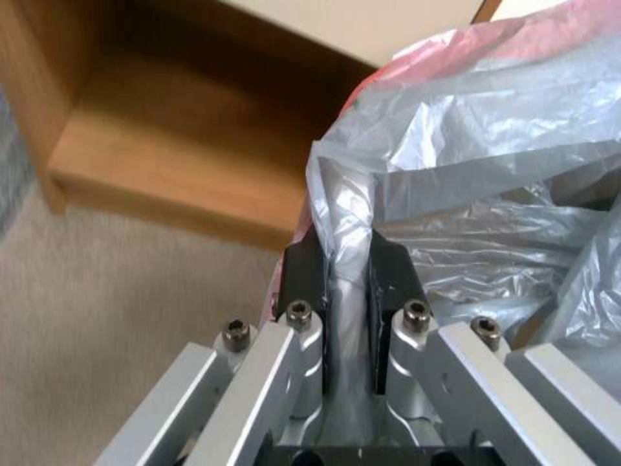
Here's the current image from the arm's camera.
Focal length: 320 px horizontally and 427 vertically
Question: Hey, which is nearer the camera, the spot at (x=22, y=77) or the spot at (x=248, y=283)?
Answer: the spot at (x=22, y=77)

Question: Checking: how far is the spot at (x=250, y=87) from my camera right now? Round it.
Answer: 53 cm

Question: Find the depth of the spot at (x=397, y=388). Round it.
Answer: 9 cm

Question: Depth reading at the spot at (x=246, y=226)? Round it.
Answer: 43 cm

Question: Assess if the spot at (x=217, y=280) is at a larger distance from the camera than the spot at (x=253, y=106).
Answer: no

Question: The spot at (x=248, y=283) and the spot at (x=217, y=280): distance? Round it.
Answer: 4 cm

